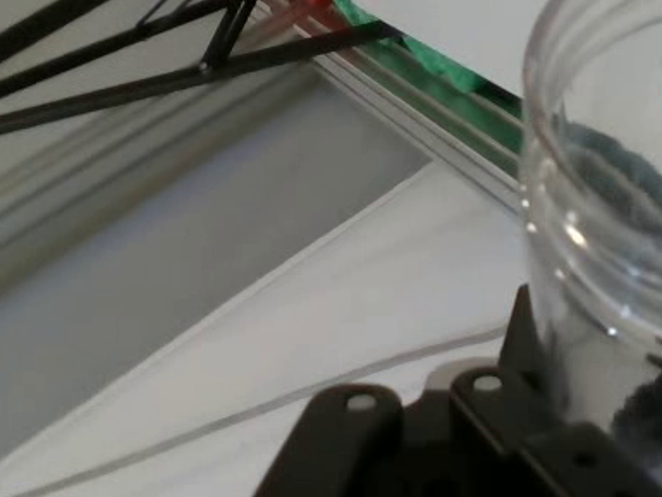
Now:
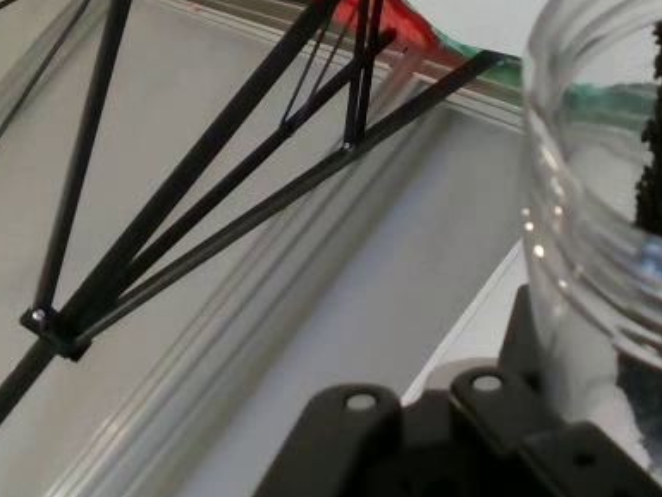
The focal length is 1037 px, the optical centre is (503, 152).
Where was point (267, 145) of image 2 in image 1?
[116, 39]
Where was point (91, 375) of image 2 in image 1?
out of view
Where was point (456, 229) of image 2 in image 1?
[283, 190]
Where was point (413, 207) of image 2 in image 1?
[246, 155]
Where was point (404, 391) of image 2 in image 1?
[173, 335]
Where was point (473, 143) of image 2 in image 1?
[329, 113]
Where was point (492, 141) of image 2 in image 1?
[349, 117]
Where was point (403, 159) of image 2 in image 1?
[251, 104]
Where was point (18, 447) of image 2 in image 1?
out of view
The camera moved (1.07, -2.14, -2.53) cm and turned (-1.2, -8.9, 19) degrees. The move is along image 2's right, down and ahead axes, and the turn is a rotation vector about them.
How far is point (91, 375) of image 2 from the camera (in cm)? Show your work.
Same point in image 1: out of view, so can't triangulate
Estimated depth ≈ 139.0 cm
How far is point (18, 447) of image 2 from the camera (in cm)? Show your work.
Same point in image 1: out of view, so can't triangulate
Estimated depth ≈ 140.2 cm
